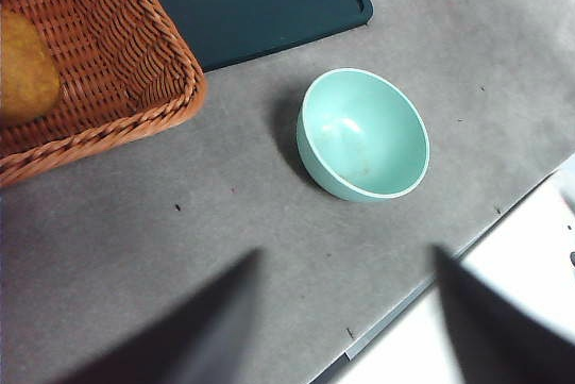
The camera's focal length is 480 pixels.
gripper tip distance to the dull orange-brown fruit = 25.8 cm
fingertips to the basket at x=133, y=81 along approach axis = 24.6 cm
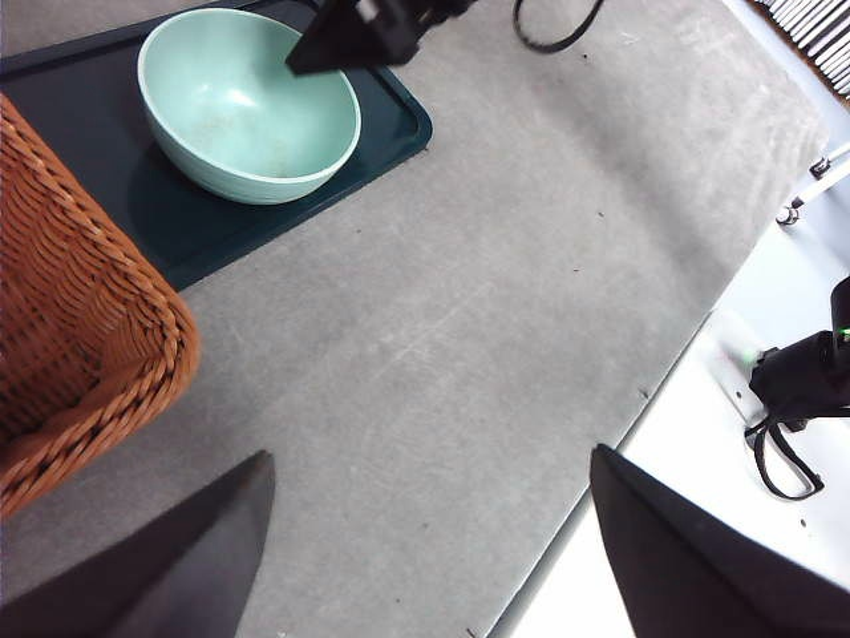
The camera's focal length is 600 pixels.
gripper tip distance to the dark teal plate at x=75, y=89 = 35.1 cm
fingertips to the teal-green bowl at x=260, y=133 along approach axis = 30.8 cm
